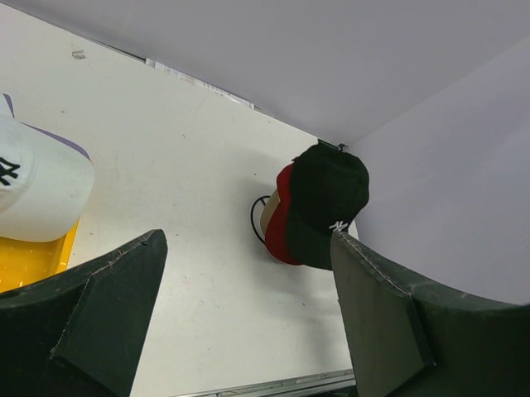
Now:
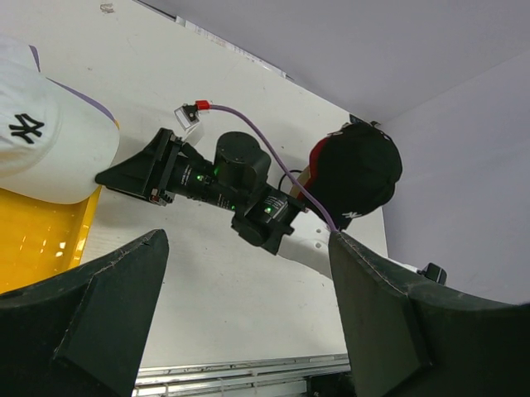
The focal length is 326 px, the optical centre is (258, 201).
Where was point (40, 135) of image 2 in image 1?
[16, 176]
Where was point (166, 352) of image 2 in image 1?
[149, 385]
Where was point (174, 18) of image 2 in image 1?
[144, 60]
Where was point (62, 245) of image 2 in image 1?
hidden
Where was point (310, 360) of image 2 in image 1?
[297, 381]
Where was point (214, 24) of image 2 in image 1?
[182, 64]
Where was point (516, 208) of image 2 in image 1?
[475, 215]
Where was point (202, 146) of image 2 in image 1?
[175, 179]
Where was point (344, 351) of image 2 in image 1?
[330, 370]
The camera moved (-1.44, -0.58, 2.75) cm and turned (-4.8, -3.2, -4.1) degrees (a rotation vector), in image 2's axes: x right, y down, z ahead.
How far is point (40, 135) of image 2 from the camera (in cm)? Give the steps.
In image 1: (16, 176)
Lens distortion: small
With the camera's turn undone = (16, 176) rotated by (4.8, 3.2, 4.1) degrees = (44, 134)
Shift in x = 44 - 40 = 4 px, too small to triangulate
Depth by eye ≈ 40.9 cm
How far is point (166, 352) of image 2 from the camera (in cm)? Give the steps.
In image 1: (149, 385)
Lens distortion: small
With the camera's turn undone = (149, 385) rotated by (4.8, 3.2, 4.1) degrees = (162, 341)
Shift in y = 341 - 352 = -11 px
Pixels from centre = 341 - 201 = 140 px
Depth = (focal length * move down - pixels from centre * move ahead) / shift = (326 * (-0.58) - 140 * 2.75) / (-11) = (-189.08 - 385) / (-11) = -574.08 / (-11) = 52.2 cm
